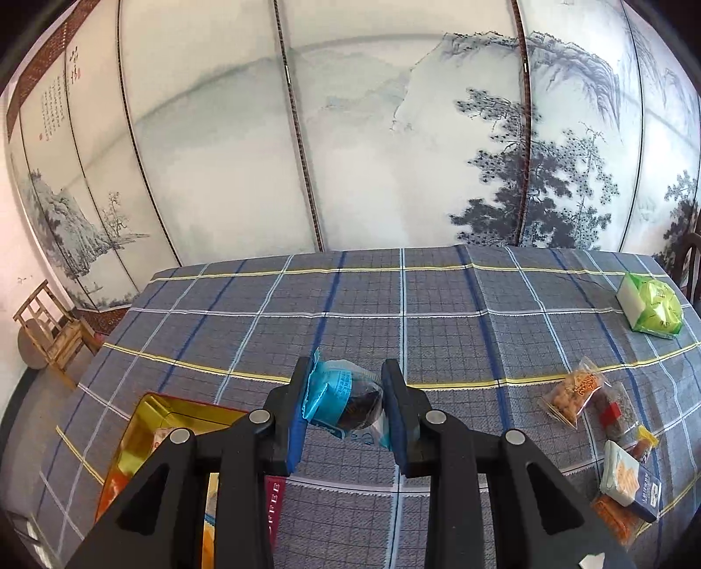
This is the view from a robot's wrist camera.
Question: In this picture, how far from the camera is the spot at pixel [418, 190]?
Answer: It's about 54.4cm away.

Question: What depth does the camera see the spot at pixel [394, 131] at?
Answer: Its depth is about 46.7cm.

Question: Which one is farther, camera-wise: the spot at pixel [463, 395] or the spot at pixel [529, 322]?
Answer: The spot at pixel [529, 322], it's more distant.

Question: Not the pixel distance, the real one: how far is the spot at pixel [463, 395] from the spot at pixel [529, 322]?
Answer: Roughly 15.1cm in a straight line.

